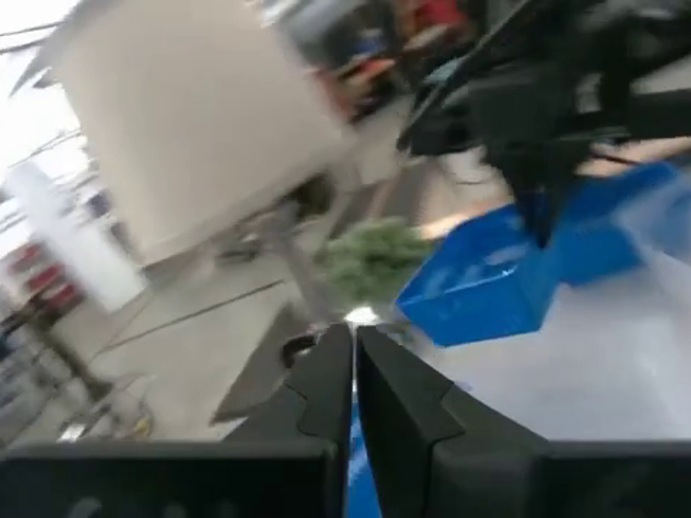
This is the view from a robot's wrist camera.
Q1. Depth to the spot at (127, 448), please.
A1. 3.3 cm

Q2. Say whether the spot at (478, 367) sits closer to the lens than the spot at (536, 196) does.
A2. no

Q3. Estimate the true distance between the spot at (285, 171) and the spot at (536, 196).
A3. 20.0 cm

